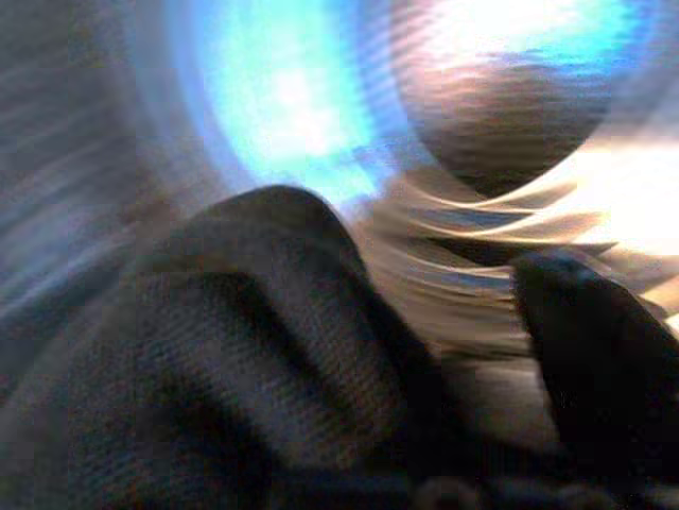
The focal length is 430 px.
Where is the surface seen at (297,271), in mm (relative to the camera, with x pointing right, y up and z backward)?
(-6, -3, -67)

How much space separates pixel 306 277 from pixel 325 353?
0.039 feet

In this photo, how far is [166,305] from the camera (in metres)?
0.061

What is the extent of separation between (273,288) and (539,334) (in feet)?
0.184

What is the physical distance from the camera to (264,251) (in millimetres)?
70

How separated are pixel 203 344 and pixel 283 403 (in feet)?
0.044

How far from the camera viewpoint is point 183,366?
58mm

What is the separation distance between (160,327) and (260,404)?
0.018 meters

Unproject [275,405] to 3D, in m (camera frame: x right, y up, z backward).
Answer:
(-0.008, -0.020, -0.057)

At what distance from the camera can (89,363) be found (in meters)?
0.061

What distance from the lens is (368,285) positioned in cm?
6.9

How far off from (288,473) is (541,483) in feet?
0.106

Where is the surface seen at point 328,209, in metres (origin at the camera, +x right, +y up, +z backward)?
(-0.002, 0.009, -0.099)

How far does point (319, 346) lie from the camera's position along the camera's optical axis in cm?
6.0

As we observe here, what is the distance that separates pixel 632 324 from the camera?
7.3cm

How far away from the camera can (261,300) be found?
64 mm

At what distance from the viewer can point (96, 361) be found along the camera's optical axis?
60 millimetres
